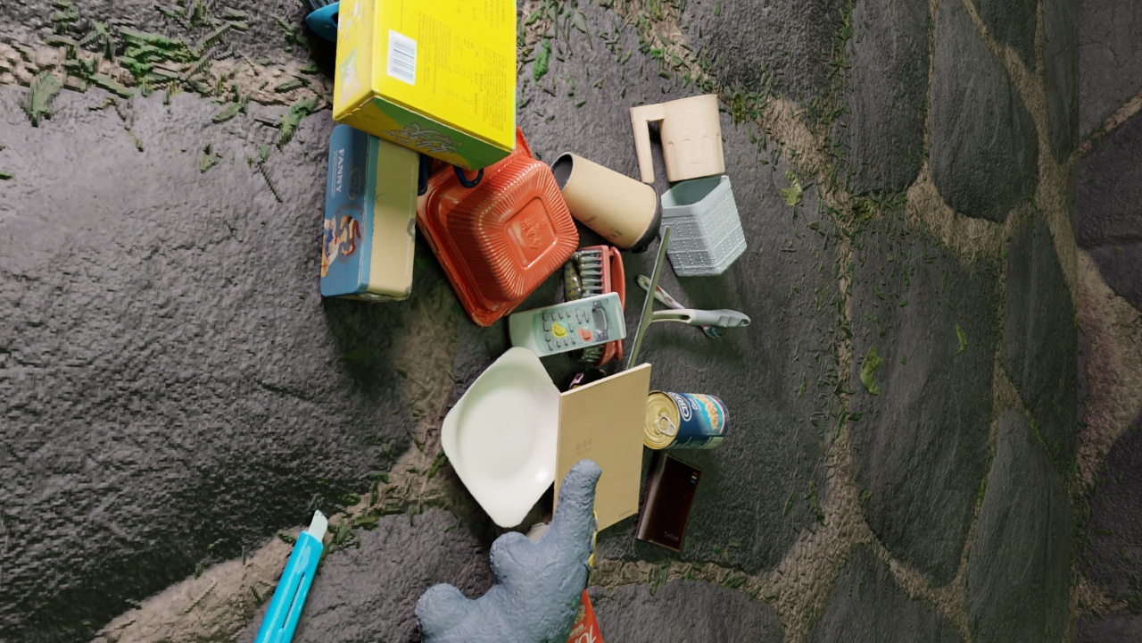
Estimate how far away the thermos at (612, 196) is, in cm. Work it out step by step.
Edge pixels: (551, 170), (660, 216)
Real span across the line of sight ≈ 14.4 cm
Apparent span = sqrt((660 - 551)^2 + (216 - 170)^2) = 118 px
Focal length ≈ 820 px
Depth = focal length * real span / apparent span = 820 * 14.4 / 118 = 100.1 cm
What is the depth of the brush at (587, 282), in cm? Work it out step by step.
Edge pixels: (596, 245), (596, 366)
Real span across the line of sight ≈ 14.8 cm
Apparent span = 366 - 245 = 121 px
Depth = focal length * real span / apparent span = 820 * 14.8 / 121 = 100.3 cm
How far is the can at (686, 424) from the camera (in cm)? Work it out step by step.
Edge pixels: (645, 420), (728, 420)
Real span across the line of sight ≈ 11.1 cm
Apparent span = 728 - 645 = 83 px
Depth = focal length * real span / apparent span = 820 * 11.1 / 83 = 109.7 cm
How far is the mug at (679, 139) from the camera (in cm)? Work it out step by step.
Edge pixels: (635, 147), (721, 133)
Real span across the line of sight ≈ 11.7 cm
Apparent span = sqrt((721 - 635)^2 + (147 - 133)^2) = 87 px
Depth = focal length * real span / apparent span = 820 * 11.7 / 87 = 110.3 cm
